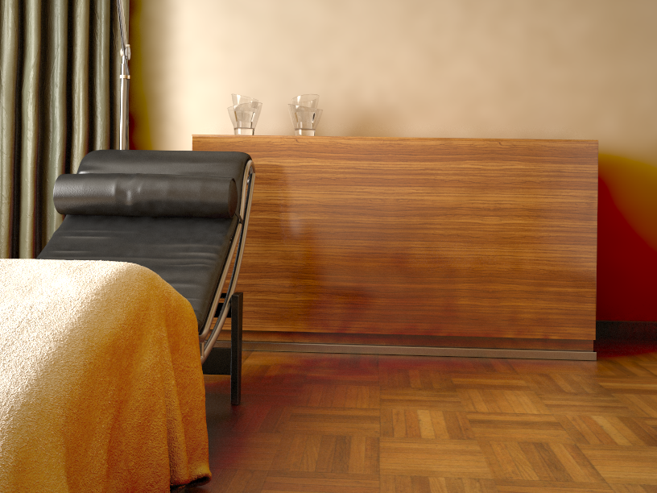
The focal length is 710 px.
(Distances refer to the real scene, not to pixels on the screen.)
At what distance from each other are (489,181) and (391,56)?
0.84m

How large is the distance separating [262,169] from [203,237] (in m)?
0.81

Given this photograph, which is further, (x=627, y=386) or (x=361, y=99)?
(x=361, y=99)

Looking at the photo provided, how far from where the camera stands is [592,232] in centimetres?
287

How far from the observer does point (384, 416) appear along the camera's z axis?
2133mm

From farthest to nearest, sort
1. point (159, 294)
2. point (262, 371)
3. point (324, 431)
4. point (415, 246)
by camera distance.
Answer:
point (415, 246), point (262, 371), point (324, 431), point (159, 294)

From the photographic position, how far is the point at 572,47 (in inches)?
128

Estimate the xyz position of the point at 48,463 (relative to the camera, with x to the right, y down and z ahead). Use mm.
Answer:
(-357, 276, 938)

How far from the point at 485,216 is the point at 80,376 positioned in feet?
6.98

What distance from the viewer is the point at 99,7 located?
10.1 ft

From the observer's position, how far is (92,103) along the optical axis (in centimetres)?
312

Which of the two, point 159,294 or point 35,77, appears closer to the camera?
point 159,294

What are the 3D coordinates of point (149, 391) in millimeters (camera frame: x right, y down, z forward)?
(-317, 256, 1287)

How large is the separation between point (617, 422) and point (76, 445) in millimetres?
1628

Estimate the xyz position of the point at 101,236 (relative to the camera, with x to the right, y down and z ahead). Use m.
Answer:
(-0.70, -0.03, 2.21)

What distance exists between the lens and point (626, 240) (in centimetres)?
330

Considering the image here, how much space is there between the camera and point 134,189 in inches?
86.9

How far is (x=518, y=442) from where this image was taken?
1.93 m

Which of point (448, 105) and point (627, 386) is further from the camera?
point (448, 105)

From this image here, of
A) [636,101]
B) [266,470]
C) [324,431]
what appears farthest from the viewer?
[636,101]

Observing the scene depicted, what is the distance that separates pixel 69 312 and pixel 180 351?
0.45m

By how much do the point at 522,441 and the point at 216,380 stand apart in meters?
1.08

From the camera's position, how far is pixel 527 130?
3.29 m
